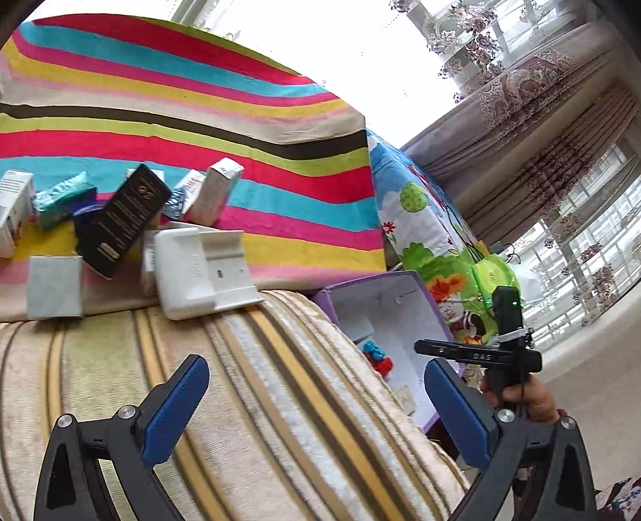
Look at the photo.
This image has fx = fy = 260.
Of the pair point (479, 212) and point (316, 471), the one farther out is point (479, 212).
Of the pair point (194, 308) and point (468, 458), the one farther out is point (194, 308).
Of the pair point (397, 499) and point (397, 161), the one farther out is point (397, 161).
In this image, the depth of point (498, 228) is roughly 122.2 centimetres.
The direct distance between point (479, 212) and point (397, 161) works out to 95.4 centimetres.
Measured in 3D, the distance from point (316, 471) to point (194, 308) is 12.3 centimetres.
